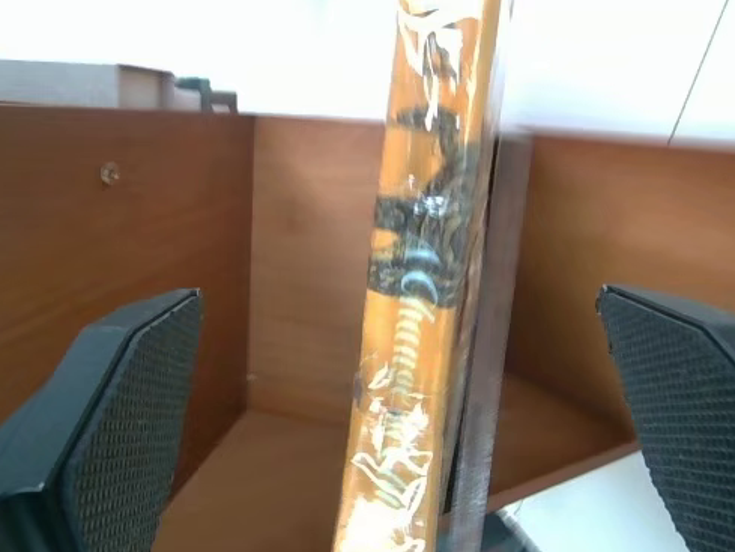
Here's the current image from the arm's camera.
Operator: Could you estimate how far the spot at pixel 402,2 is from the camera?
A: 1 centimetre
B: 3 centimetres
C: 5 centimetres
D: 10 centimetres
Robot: D
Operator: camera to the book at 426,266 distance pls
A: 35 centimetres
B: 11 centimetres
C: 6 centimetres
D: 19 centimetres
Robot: B
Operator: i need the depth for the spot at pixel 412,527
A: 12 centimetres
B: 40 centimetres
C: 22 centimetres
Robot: A
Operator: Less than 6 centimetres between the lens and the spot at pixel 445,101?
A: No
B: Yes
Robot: A
